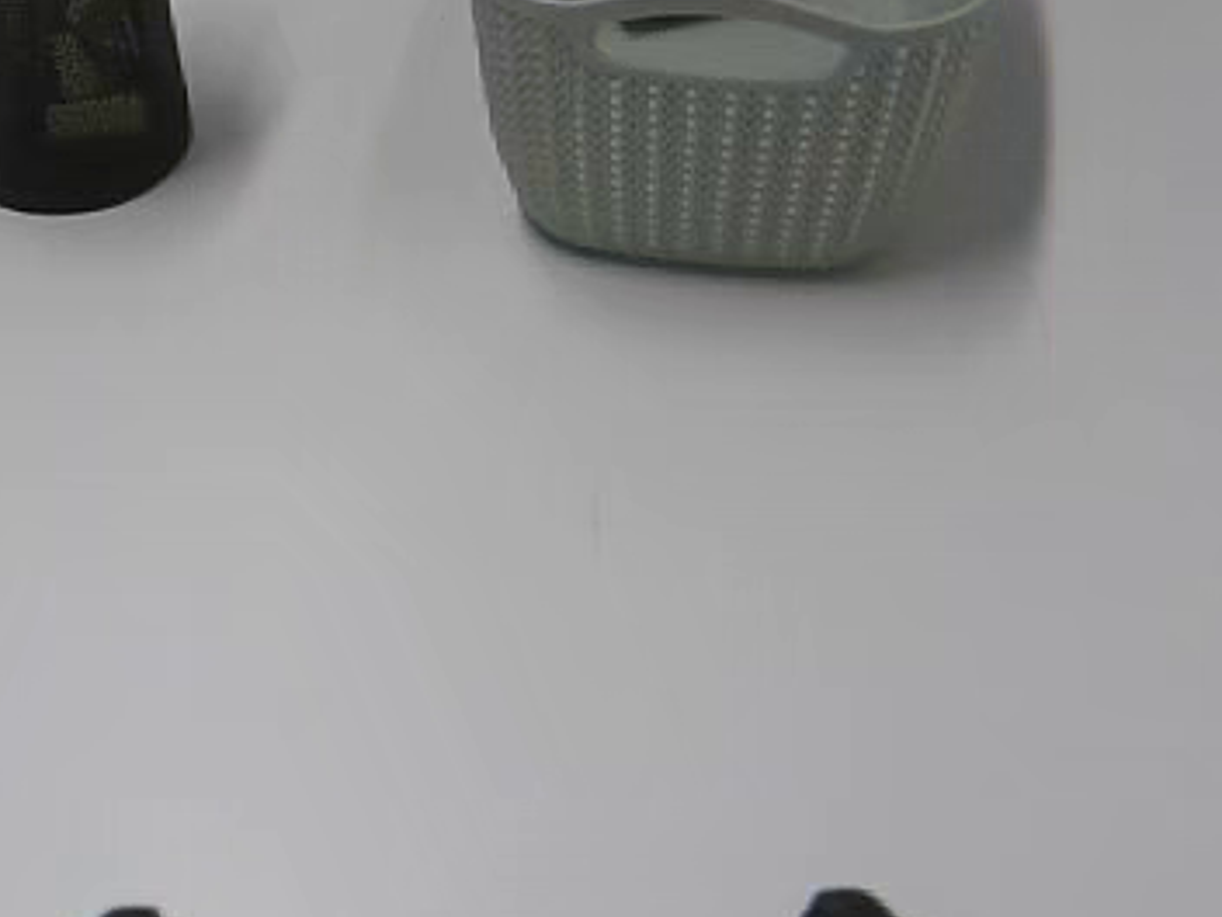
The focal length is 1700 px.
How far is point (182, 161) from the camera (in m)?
0.555
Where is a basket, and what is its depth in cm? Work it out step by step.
Location: (720, 126)
Edges: (487, 90), (959, 90)
Apparent size = 959 - 487 = 472 px
Actual size ≈ 13.1 cm
Distance = focal length · actual size / apparent size = 1700 · 13.1 / 472 = 47.2 cm
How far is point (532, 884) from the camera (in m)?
0.389
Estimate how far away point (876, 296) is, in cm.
50.6
